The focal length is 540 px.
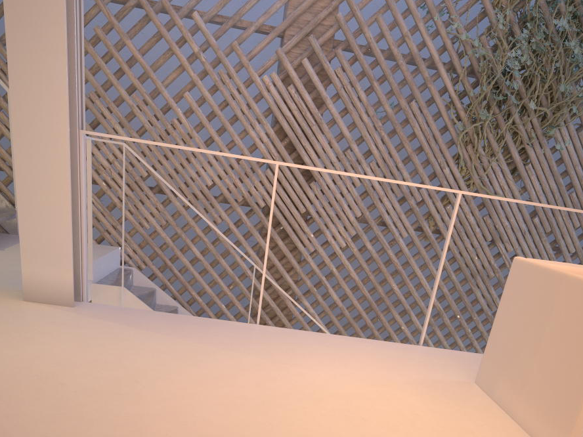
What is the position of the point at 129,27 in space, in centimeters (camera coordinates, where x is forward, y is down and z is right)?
(457, -122, -113)

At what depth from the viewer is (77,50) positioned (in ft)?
5.72

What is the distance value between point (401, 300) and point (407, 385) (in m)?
1.97

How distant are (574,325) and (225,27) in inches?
95.2

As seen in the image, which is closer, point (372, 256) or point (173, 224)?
point (173, 224)

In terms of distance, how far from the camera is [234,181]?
10.2ft

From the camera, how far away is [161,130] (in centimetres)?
304

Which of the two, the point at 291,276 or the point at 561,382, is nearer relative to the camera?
the point at 561,382

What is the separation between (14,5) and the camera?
164cm

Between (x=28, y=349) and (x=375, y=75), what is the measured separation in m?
3.85

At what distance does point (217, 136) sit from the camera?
10.1 feet

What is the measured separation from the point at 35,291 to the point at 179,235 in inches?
56.3

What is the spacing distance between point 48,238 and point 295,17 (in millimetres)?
1911

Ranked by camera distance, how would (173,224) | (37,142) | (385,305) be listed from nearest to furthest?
(37,142) < (173,224) < (385,305)

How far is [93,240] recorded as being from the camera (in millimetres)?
3019

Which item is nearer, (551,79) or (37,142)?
(37,142)

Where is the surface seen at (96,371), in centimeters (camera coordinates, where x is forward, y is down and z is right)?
(117, 32, -43)

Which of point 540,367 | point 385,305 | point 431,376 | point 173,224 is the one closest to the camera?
point 540,367

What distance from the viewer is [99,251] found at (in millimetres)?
2795

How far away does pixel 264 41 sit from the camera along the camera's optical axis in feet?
10.4

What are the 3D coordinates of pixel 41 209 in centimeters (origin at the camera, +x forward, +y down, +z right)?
(167, -2, -71)

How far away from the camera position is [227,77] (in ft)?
10.1

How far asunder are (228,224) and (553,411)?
2.25m
